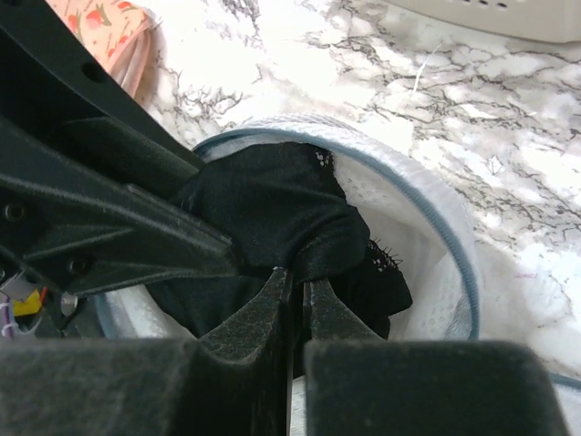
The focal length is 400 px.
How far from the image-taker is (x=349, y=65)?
292mm

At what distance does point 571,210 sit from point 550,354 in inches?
3.01

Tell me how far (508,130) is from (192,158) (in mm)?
182

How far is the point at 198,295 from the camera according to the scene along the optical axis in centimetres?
16.3

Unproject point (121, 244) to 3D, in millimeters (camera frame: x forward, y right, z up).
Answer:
(143, -59, -9)

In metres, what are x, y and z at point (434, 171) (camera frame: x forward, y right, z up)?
(0.243, 0.091, 0.030)

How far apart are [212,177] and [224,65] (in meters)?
0.260

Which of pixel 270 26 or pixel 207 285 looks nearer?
pixel 207 285

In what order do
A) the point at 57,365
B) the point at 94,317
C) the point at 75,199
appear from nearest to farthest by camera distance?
the point at 57,365, the point at 75,199, the point at 94,317

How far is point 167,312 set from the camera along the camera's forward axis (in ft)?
0.603

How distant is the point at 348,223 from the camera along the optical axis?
13.4cm

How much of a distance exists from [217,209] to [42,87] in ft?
0.242

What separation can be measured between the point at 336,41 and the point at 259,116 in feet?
0.281

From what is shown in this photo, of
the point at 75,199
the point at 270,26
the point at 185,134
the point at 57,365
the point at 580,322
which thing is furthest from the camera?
the point at 185,134

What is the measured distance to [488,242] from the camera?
0.219 m

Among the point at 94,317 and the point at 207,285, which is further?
the point at 94,317

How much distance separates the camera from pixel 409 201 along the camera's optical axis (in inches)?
5.56

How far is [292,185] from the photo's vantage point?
0.143m

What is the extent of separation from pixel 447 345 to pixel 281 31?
349 mm

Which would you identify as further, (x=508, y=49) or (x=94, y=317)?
(x=94, y=317)

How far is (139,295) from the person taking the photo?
0.619 ft

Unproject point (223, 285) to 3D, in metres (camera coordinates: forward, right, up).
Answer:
(0.154, -0.025, -0.026)

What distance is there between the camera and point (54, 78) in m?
0.139
